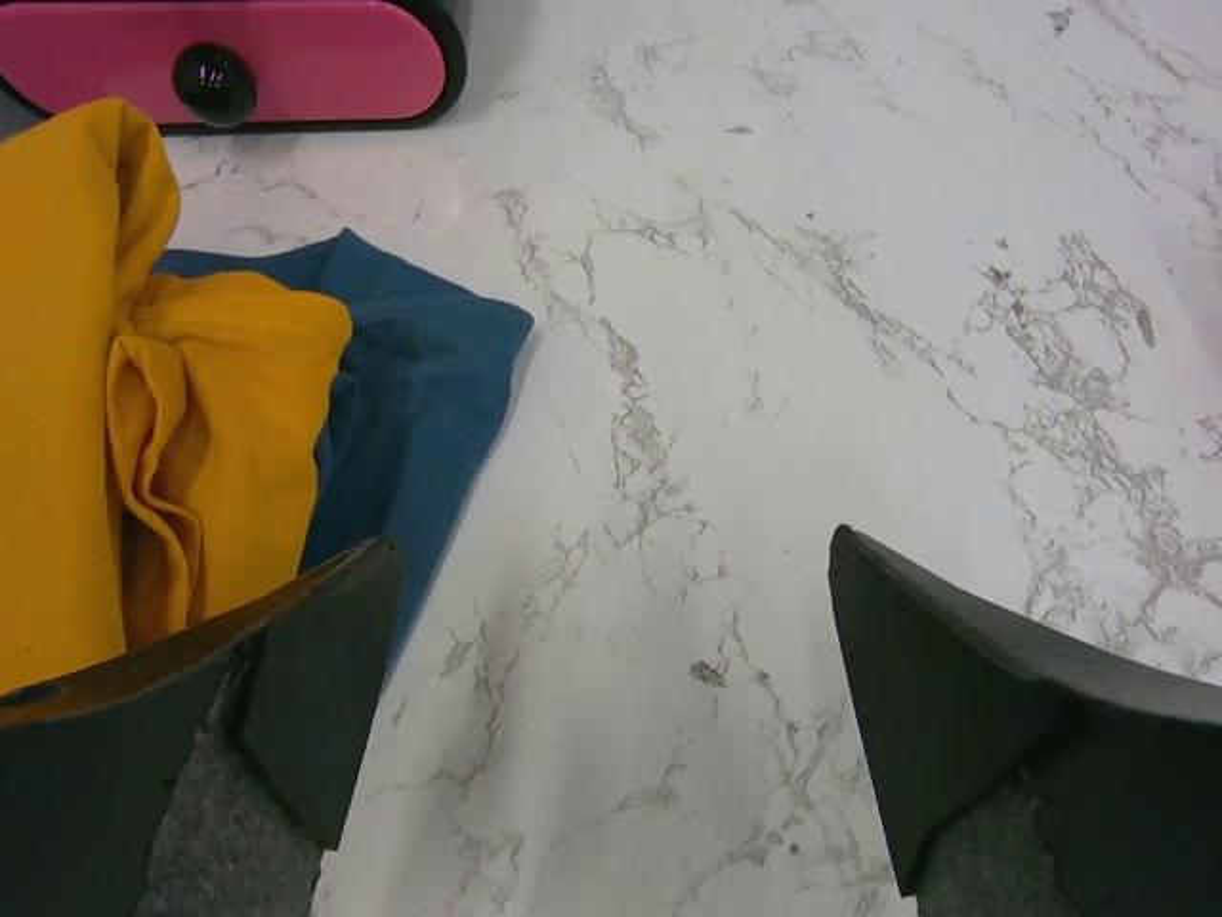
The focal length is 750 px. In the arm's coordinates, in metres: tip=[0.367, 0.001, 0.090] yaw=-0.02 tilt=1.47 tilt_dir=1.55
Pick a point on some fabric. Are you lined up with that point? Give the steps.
Fabric: at (163, 400)
Where the gripper would land if lowered vertically: (613, 678)
Gap right in the picture ≈ -0.097 m
Gap up in the picture ≈ 0.032 m
Picture right, in the arm's axes = (cos(yaw), sin(yaw)) = (cos(-0.02), sin(-0.02)) = (1.000, -0.020)
Picture up, in the arm's axes = (-sin(yaw), cos(yaw)) = (0.020, 1.000)
Move = gap right × picture right + gap up × picture up = -0.097 × (1.000, -0.020) + 0.032 × (0.020, 1.000) = (-0.096, 0.034) m
Goal = tip + move = (0.367, 0.001) + (-0.096, 0.034) = (0.271, 0.035) m
Distance to move = √((-0.096)² + 0.034²) = 0.102 m
Lined up (within 0.02 m)? 0.102 ≥ 0.02, so no
